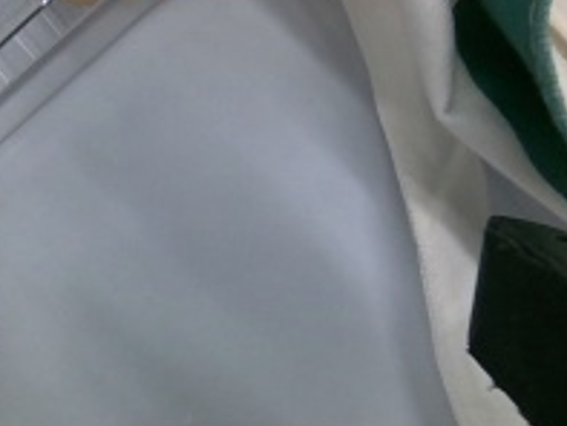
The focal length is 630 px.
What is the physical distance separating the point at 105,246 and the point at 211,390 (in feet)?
0.180

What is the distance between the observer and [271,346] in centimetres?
19.1

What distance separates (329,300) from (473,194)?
0.163 feet

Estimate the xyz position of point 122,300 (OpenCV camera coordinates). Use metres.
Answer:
(-0.049, 0.027, 0.186)

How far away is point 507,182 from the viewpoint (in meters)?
0.192

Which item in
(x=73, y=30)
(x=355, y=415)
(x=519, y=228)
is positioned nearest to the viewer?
(x=519, y=228)

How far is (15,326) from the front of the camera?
18.5 centimetres

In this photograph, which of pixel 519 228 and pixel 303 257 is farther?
pixel 303 257

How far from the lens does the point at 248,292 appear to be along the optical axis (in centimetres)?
18.9

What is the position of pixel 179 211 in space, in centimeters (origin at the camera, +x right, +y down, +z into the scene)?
(-3.1, 0.0, 18.4)

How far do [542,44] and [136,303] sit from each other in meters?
0.129

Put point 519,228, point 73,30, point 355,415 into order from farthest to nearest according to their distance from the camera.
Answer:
point 355,415, point 73,30, point 519,228

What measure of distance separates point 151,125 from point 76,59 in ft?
0.097

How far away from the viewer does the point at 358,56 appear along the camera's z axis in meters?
0.183

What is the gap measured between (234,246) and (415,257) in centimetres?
5.3

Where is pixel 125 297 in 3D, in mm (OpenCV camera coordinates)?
(-48, 26, 186)

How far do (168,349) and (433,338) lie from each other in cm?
7.6

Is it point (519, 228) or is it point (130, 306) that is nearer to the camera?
point (519, 228)

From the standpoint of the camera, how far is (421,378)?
195 mm

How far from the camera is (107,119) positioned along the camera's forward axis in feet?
0.589

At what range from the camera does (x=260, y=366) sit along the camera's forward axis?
0.191m

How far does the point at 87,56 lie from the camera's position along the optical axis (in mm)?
177

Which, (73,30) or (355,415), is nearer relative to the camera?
(73,30)
